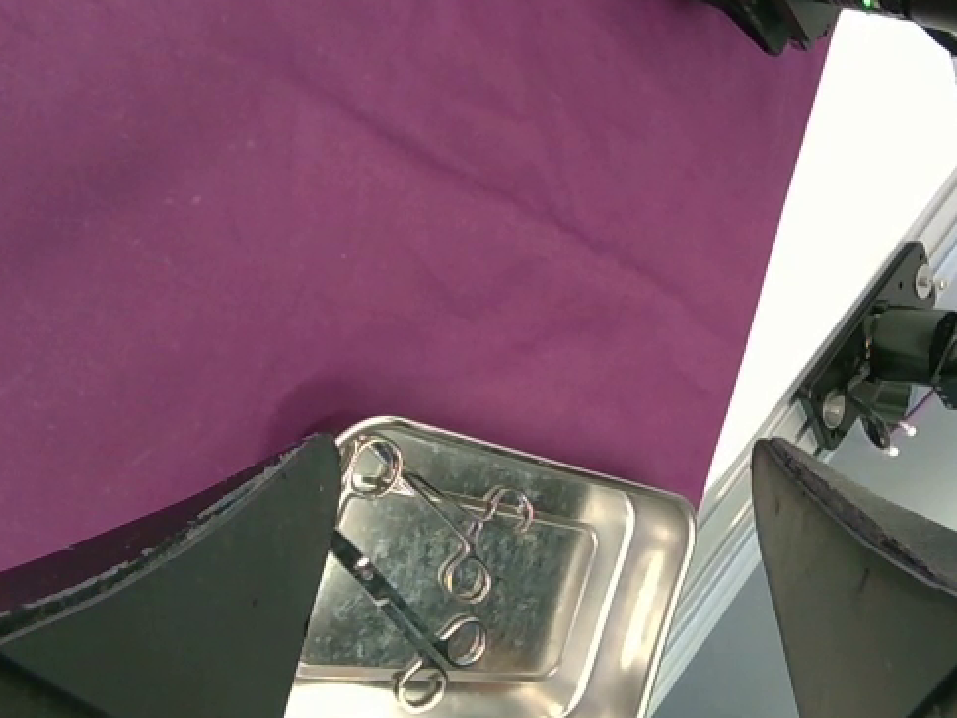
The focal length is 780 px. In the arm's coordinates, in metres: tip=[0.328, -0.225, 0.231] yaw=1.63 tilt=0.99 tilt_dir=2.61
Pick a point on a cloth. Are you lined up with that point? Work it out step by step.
Cloth: pixel (316, 154)
Where the gripper would land, going straight down: (226, 353)
Error right in the image ≈ 0.039 m
Error up in the image ≈ 0.083 m
Image right, in the arm's axes = (cos(yaw), sin(yaw)) = (cos(1.63), sin(1.63)) = (-0.059, 0.998)
Image up, in the arm's axes = (-sin(yaw), cos(yaw)) = (-0.998, -0.059)
Move = error right * image right + error up * image up = 0.039 * (-0.059, 0.998) + 0.083 * (-0.998, -0.059) = (-0.085, 0.034) m
Goal = tip + move = (0.328, -0.225) + (-0.085, 0.034) = (0.243, -0.191) m
Distance to move = sqrt((-0.085)^2 + 0.034^2) = 0.092 m
Lined up (within 0.02 m)? 0.092 >= 0.02, so no
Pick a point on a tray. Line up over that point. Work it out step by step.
Tray: pixel (575, 610)
Where the gripper would land, going straight down: (226, 353)
Error right in the image ≈ 0.190 m
Error up in the image ≈ -0.164 m
Image right, in the arm's axes = (cos(yaw), sin(yaw)) = (cos(1.63), sin(1.63)) = (-0.059, 0.998)
Image up, in the arm's axes = (-sin(yaw), cos(yaw)) = (-0.998, -0.059)
Move = error right * image right + error up * image up = 0.190 * (-0.059, 0.998) + (-0.164) * (-0.998, -0.059) = (0.152, 0.199) m
Goal = tip + move = (0.328, -0.225) + (0.152, 0.199) = (0.480, -0.026) m
Distance to move = sqrt(0.152^2 + 0.199^2) = 0.250 m
Already lined up (within 0.02 m)? 0.250 >= 0.02, so no
